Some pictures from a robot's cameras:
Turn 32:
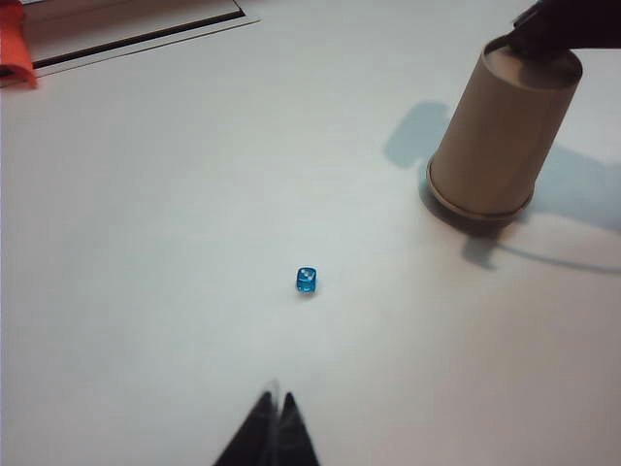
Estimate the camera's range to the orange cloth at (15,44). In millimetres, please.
410 mm
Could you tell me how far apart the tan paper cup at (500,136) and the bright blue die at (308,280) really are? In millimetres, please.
139 mm
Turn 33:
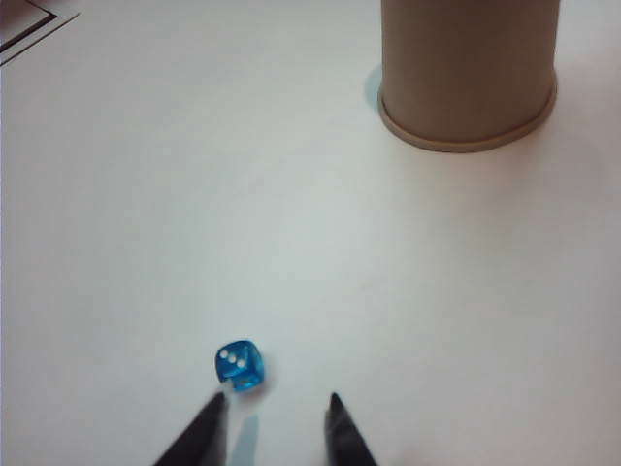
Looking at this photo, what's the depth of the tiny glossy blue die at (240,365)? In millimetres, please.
129 mm
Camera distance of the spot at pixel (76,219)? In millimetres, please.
201 mm
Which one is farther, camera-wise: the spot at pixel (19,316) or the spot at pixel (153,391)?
the spot at pixel (19,316)
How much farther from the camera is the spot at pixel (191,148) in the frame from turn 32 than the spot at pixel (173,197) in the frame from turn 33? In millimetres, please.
159 mm
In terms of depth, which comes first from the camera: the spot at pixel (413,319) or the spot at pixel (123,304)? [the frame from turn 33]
the spot at pixel (413,319)
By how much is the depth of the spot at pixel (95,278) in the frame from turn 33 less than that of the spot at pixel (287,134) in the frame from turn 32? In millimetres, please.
186 mm
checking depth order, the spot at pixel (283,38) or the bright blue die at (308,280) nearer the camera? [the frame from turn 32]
the bright blue die at (308,280)
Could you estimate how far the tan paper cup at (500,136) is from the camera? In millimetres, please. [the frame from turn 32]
253 mm
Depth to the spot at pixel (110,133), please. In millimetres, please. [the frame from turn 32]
365 mm
